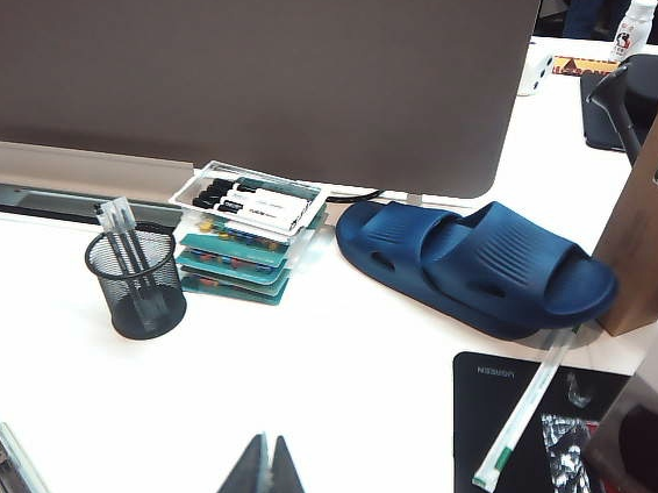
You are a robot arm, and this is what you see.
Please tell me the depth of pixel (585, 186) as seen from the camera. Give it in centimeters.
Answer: I'd estimate 80.7 cm.
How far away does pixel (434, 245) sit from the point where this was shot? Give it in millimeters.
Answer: Around 598 mm.
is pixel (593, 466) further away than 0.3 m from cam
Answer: yes
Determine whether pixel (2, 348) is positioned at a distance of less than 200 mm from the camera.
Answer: no
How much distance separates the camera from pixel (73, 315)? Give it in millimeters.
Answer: It's roughly 604 mm from the lens.
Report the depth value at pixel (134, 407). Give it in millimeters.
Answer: 514 mm.
